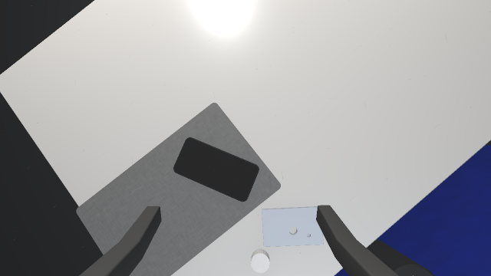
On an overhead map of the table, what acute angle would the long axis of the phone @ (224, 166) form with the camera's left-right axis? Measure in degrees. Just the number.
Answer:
23
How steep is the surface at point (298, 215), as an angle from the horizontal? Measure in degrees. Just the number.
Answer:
0
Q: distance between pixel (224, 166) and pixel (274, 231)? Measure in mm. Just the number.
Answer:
154
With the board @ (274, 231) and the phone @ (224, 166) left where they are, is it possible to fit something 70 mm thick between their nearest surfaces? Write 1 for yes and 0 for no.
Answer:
0
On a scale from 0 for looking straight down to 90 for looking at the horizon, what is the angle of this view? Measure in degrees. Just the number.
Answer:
8
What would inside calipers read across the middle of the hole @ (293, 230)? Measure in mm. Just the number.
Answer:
15
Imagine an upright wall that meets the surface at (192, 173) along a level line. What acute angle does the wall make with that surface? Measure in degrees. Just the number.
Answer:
90
